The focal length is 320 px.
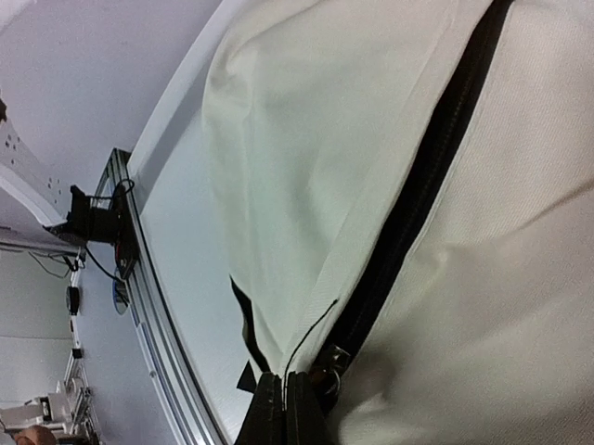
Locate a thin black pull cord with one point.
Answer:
(308, 332)

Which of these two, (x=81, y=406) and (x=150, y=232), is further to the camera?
(x=81, y=406)

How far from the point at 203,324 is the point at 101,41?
1.666 ft

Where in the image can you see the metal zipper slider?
(330, 363)

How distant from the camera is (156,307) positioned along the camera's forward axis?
0.422 meters

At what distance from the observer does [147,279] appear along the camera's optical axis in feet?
1.483

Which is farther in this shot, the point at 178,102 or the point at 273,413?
the point at 178,102

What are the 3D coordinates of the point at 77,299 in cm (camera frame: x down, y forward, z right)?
(21.2, 73.4, -58.8)

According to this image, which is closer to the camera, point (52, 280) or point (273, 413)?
point (273, 413)

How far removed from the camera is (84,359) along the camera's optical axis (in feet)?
2.202

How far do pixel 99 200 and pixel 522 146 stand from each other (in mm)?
707

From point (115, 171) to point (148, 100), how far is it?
165 millimetres

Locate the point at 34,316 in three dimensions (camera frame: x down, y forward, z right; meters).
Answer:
(0.515, 1.323, -1.409)

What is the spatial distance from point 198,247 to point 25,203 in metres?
0.269

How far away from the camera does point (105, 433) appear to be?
55.4cm

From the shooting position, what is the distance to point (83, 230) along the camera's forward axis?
1.494 ft

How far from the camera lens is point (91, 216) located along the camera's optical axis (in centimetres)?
48.1

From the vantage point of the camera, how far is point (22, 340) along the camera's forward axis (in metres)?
1.255

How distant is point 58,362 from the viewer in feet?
4.557
